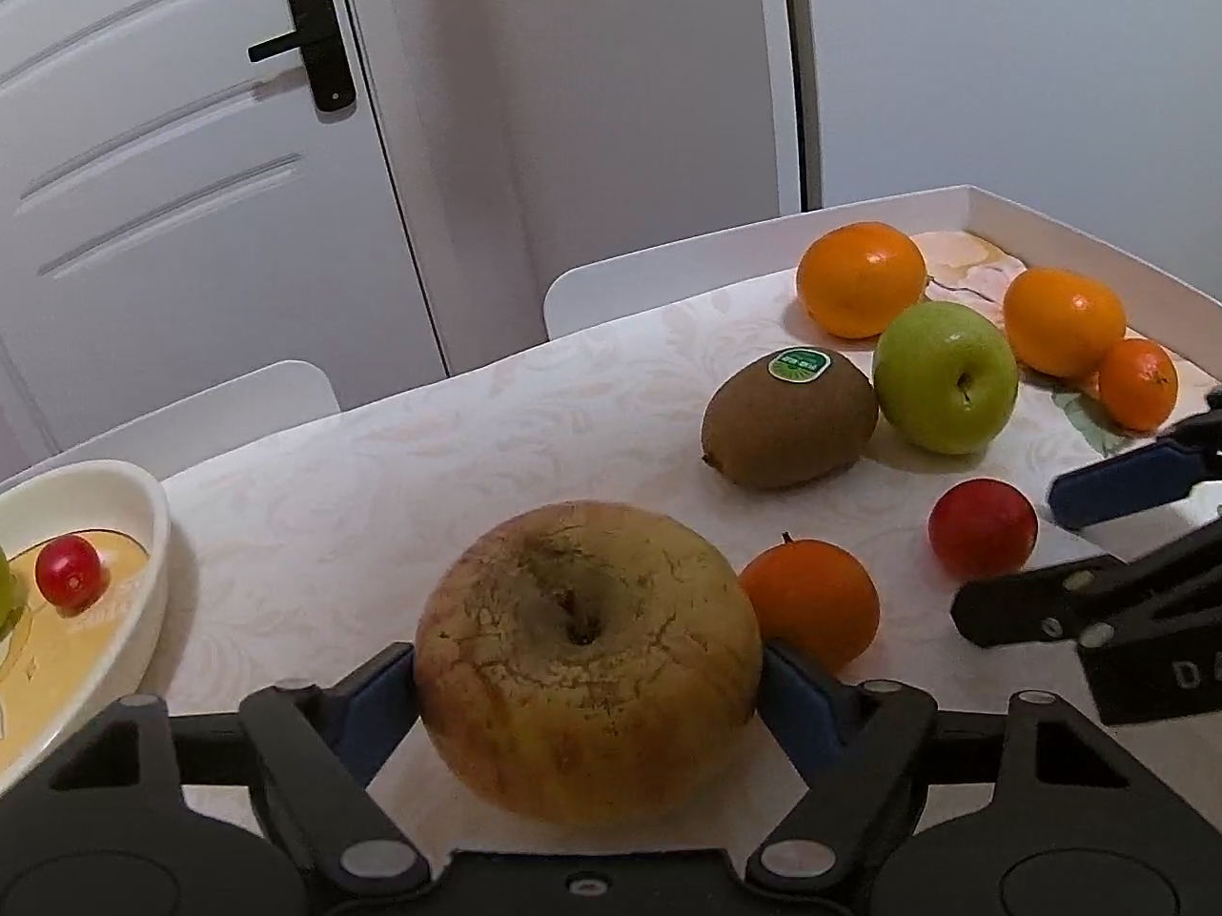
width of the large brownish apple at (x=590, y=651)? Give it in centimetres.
My estimate is 6.5 centimetres.

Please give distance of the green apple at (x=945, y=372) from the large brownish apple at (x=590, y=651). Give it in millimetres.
The distance is about 162 millimetres.

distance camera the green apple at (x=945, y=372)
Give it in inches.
It's 8.3 inches away.

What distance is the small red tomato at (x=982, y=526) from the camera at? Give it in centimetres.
18.0 centimetres from the camera.

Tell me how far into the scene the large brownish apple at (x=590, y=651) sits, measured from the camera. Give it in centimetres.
Approximately 12.4 centimetres.

